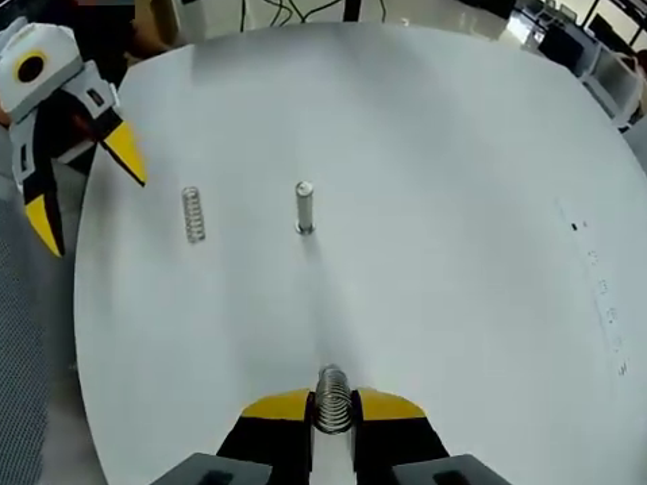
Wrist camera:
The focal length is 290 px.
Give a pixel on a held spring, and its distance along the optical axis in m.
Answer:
335,395, 0.111 meters
